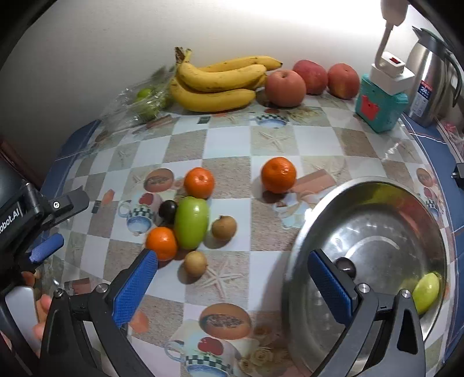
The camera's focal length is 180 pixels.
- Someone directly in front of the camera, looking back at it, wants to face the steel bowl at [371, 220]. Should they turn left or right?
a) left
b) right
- a
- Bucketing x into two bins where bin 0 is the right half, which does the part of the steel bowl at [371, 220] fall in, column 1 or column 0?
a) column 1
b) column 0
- b
